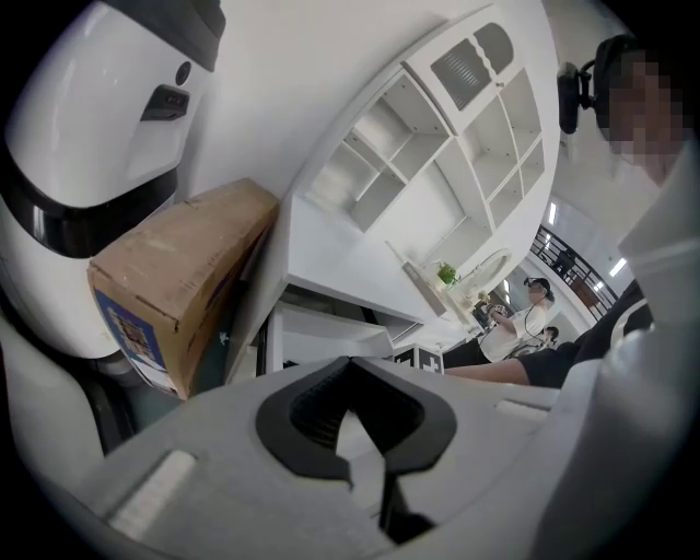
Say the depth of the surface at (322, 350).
39.1 cm.
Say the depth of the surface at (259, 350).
26.5 cm.
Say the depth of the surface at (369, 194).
69.3 cm.
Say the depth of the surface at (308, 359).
35.1 cm.
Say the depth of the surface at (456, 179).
70.0 cm.
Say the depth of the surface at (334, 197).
73.4 cm.
